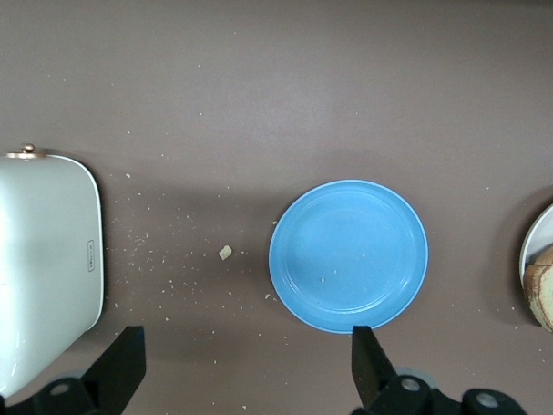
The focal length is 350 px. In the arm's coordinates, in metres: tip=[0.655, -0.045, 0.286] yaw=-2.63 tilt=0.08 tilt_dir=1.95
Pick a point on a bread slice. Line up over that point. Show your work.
Bread slice: at (543, 274)
Going straight down, the gripper lands at: (266, 211)
Error right in the image ≈ 0.336 m
Error up in the image ≈ -0.075 m
Image right, in the arm's axes = (cos(yaw), sin(yaw)) = (cos(-2.63), sin(-2.63)) = (-0.872, -0.490)
Image up, in the arm's axes = (-sin(yaw), cos(yaw)) = (0.490, -0.872)
Move = error right * image right + error up * image up = 0.336 * (-0.872, -0.490) + (-0.075) * (0.490, -0.872) = (-0.330, -0.099) m
Target = tip + move = (0.655, -0.045) + (-0.330, -0.099) = (0.325, -0.144) m
Distance to move = sqrt((-0.330)^2 + (-0.099)^2) = 0.345 m
Lined up before moving (within 0.02 m)? 0.345 >= 0.02, so no
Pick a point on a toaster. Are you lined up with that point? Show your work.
Toaster: at (38, 204)
Going straight down, the gripper lands at: (266, 211)
Error right in the image ≈ -0.209 m
Error up in the image ≈ 0.034 m
Image right, in the arm's axes = (cos(yaw), sin(yaw)) = (cos(-2.63), sin(-2.63)) = (-0.872, -0.490)
Image up, in the arm's axes = (-sin(yaw), cos(yaw)) = (0.490, -0.872)
Move = error right * image right + error up * image up = -0.209 * (-0.872, -0.490) + 0.034 * (0.490, -0.872) = (0.199, 0.073) m
Target = tip + move = (0.655, -0.045) + (0.199, 0.073) = (0.854, 0.028) m
Distance to move = sqrt(0.199^2 + 0.073^2) = 0.212 m
Lined up (within 0.02 m)? 0.212 >= 0.02, so no
